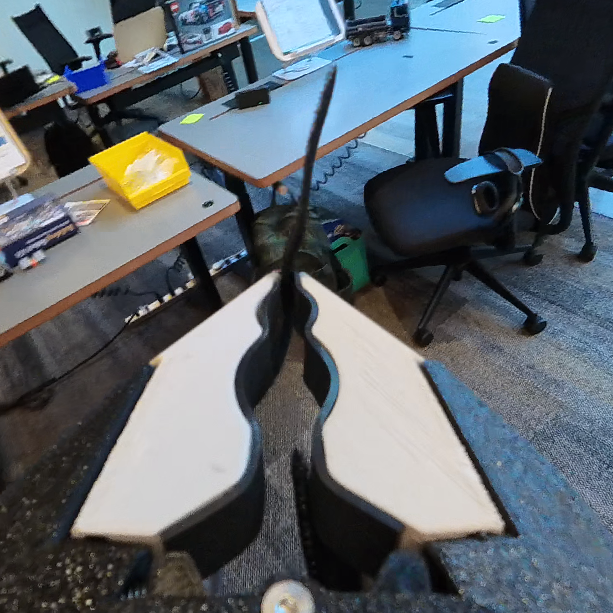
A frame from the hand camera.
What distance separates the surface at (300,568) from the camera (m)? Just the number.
1.226

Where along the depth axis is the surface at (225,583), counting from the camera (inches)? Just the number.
48.4

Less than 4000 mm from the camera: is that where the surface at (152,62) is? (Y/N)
Y.

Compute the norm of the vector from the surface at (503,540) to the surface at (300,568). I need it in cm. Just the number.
136.4

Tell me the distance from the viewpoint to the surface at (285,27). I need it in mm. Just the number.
1830

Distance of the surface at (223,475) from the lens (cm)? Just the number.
7.0

